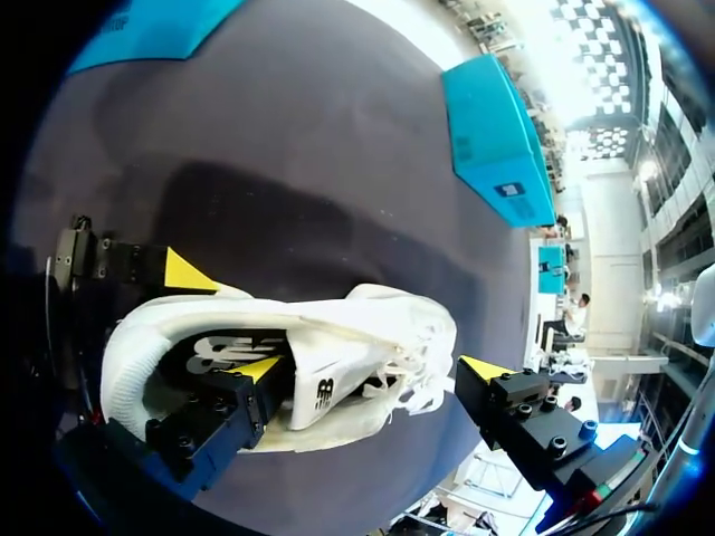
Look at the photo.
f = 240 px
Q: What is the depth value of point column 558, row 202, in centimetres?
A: 497 cm
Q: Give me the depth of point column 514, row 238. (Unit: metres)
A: 0.61 m
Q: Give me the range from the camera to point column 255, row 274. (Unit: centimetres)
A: 16 cm
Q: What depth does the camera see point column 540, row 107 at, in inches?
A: 165 in
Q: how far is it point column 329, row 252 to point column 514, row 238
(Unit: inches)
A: 24 in
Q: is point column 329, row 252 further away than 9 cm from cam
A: Yes
